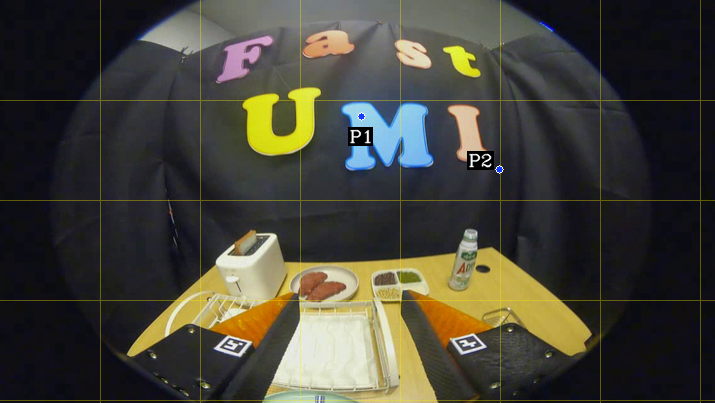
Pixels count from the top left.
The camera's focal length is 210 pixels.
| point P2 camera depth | 83.1 centimetres |
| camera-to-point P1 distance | 76.5 centimetres |
